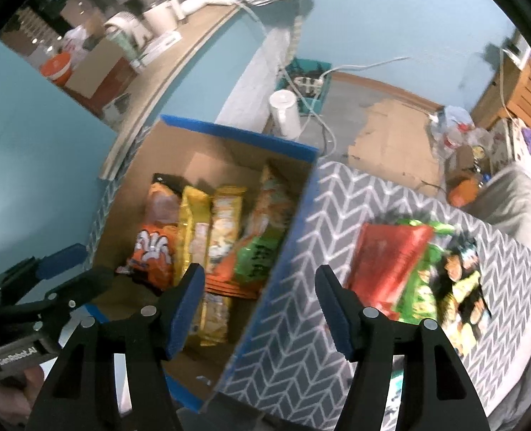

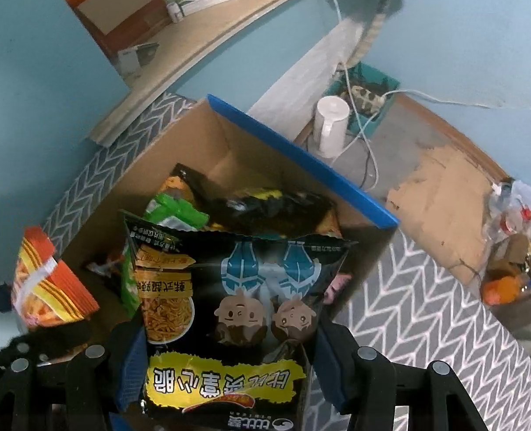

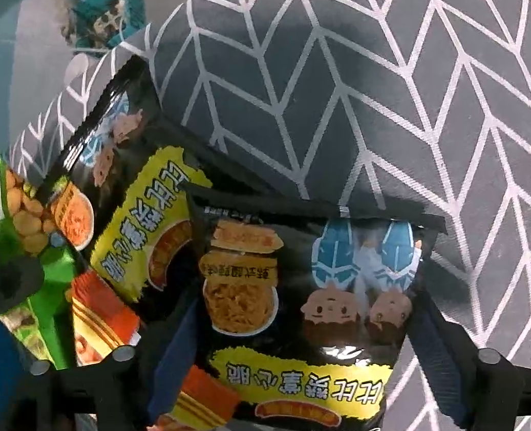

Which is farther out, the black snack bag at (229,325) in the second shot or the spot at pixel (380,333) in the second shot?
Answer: The spot at pixel (380,333) in the second shot is further.
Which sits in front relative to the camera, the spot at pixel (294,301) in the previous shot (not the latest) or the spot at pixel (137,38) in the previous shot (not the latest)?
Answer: The spot at pixel (294,301) in the previous shot (not the latest) is closer.
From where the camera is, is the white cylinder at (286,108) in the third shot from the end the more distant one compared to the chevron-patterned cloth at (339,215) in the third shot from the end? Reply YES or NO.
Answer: YES
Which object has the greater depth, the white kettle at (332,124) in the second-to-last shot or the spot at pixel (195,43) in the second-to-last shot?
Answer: The white kettle at (332,124) in the second-to-last shot is the farther one.
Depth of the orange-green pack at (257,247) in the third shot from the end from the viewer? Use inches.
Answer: Somewhere near 9.2 inches.
